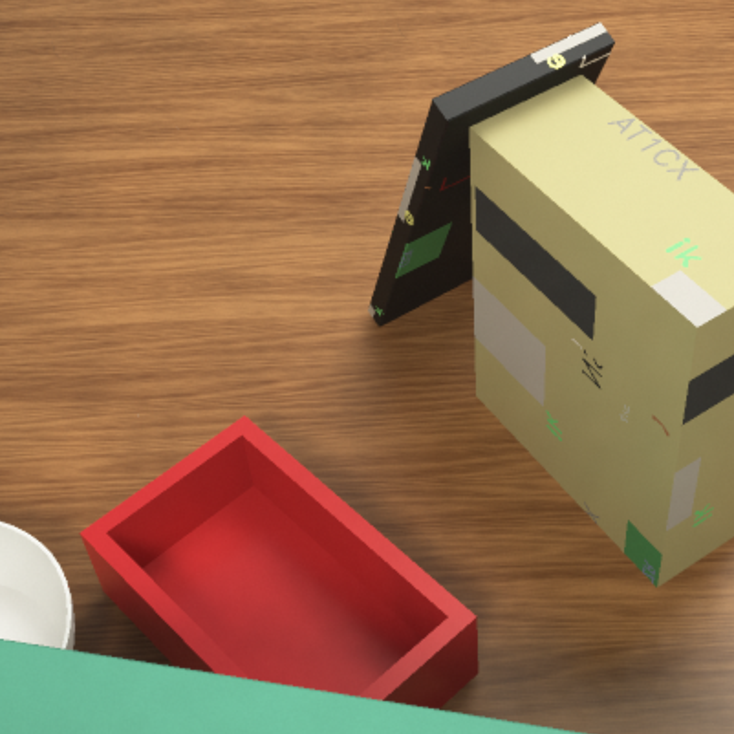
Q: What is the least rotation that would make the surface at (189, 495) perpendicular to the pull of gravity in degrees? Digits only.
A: 90
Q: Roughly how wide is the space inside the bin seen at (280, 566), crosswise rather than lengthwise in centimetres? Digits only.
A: 5.4
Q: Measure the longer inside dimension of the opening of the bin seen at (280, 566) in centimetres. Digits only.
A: 9.8
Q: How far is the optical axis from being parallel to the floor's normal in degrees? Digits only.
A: 41
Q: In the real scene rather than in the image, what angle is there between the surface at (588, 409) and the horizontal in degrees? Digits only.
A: 90
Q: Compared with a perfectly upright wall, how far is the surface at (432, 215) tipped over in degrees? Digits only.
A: 22
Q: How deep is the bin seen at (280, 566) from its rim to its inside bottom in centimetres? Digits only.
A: 2.8
